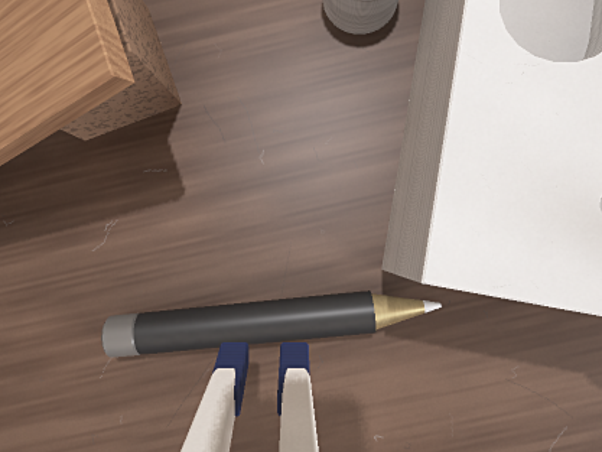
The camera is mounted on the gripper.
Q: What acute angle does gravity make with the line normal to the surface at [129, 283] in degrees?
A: 0
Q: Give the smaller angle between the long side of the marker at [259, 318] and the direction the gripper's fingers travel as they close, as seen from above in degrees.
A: 6
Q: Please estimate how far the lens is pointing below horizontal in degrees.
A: 87
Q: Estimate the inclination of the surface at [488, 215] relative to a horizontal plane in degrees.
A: 0
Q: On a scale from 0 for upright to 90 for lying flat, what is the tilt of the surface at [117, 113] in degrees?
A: 0
